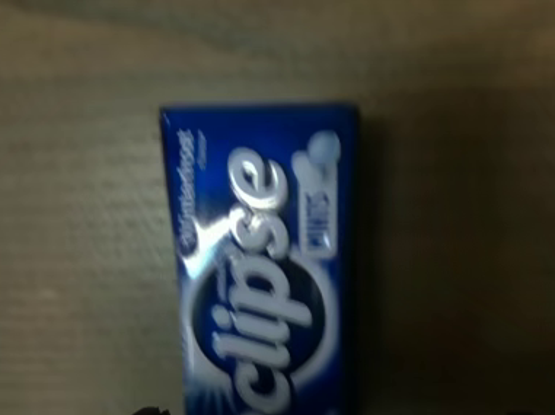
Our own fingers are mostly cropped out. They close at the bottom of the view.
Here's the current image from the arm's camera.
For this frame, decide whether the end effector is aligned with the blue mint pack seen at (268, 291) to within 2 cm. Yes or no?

no

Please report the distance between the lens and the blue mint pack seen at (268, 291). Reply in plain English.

The blue mint pack seen at (268, 291) appears at a camera distance of 9.1 cm.

